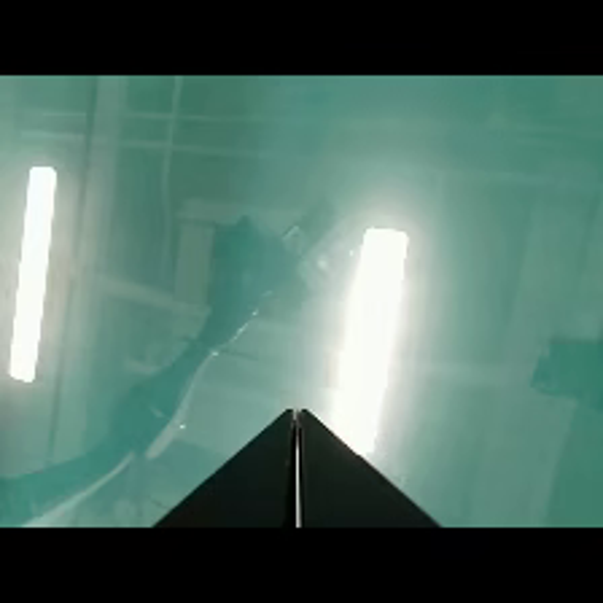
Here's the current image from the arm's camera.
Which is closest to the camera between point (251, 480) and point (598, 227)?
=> point (251, 480)
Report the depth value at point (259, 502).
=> 113 millimetres
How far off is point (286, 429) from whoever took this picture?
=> 152 millimetres
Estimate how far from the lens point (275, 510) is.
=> 118 millimetres
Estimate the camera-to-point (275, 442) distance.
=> 143 millimetres
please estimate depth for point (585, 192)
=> 326 millimetres
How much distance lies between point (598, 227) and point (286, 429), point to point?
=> 254 millimetres
